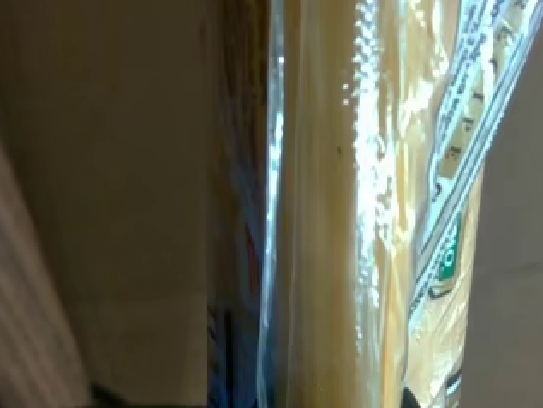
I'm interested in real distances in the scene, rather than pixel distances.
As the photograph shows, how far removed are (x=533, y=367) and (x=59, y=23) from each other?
212 millimetres

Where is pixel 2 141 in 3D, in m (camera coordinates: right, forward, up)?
(-0.093, 0.208, 0.022)

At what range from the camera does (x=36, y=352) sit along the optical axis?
0.21 m

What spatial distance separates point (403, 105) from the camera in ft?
0.23

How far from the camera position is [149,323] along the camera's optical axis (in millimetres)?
233

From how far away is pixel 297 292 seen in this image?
2.75 inches

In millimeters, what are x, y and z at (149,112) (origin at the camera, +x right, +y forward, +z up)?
(-42, 203, 32)

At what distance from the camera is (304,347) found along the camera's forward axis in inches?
2.75

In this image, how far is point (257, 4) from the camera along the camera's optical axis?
7.2 cm

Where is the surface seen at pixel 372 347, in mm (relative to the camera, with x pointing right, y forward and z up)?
(13, 70, -18)

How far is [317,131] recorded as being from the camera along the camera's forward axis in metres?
0.07

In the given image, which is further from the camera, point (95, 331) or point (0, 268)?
point (95, 331)

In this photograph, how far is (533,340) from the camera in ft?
0.65

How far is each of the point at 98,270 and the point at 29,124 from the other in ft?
0.20

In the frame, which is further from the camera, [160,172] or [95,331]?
[95,331]

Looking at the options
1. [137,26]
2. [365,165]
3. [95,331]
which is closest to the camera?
[365,165]

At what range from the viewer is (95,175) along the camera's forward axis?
0.706 ft

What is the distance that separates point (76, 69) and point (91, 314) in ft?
0.31

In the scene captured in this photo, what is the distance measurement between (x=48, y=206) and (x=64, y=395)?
72mm

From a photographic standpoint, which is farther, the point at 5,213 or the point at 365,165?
the point at 5,213

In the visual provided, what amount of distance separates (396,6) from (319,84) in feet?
0.05

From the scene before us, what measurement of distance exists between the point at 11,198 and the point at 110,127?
0.04m

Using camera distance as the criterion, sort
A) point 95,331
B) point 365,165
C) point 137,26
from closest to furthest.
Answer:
point 365,165 < point 137,26 < point 95,331
